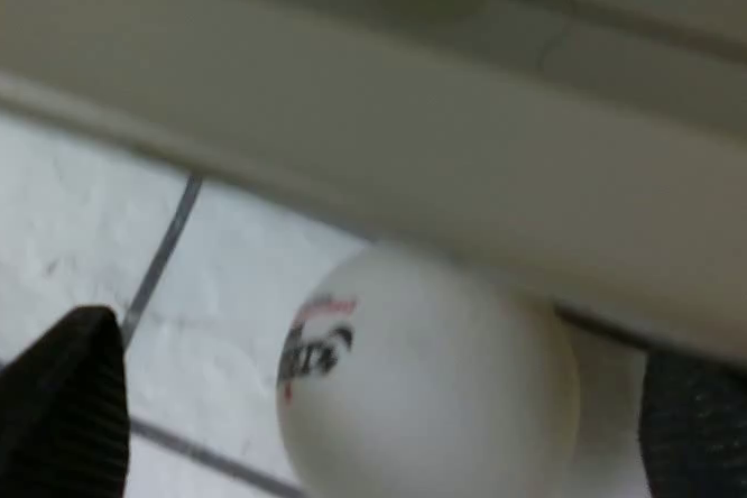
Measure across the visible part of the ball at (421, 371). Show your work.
Real span ≈ 3.8 cm
Edges: (279, 371), (575, 371)
Span in pixels = 575 - 279 = 296 px
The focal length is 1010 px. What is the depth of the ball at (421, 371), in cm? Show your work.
Depth = focal length * real span / span in pixels = 1010 * 3.8 / 296 = 13.0 cm
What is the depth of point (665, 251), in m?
0.07
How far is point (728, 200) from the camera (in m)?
0.07
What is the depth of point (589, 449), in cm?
15.0
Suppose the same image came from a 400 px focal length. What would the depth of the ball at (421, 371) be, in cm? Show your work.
Depth = focal length * real span / span in pixels = 400 * 3.8 / 296 = 5.1 cm
